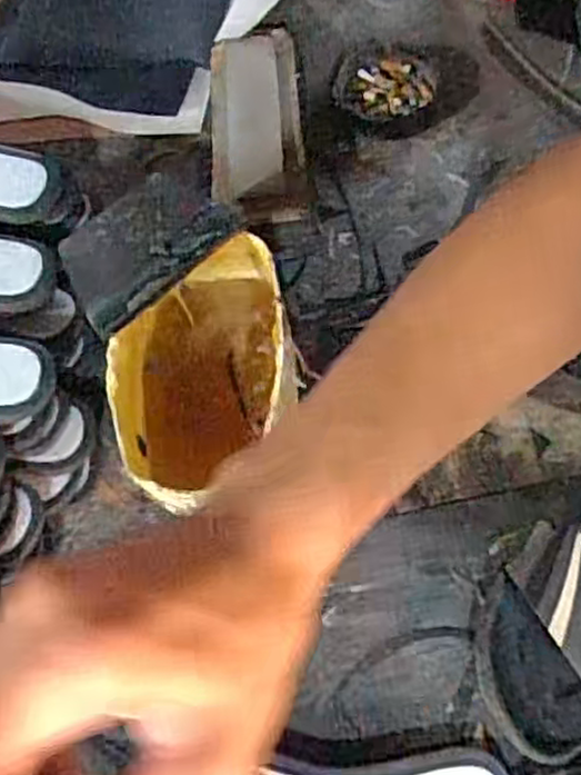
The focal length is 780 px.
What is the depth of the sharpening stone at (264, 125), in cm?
74.6
